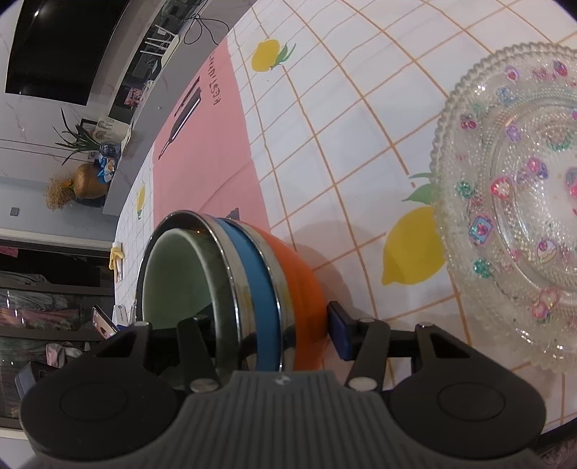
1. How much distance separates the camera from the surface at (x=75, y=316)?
~2.185 m.
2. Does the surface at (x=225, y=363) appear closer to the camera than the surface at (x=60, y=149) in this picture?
Yes.
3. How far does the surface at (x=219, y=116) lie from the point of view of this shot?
~0.314 m.
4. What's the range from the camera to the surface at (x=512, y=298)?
~0.078 m.
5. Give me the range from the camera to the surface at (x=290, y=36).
~0.233 m.
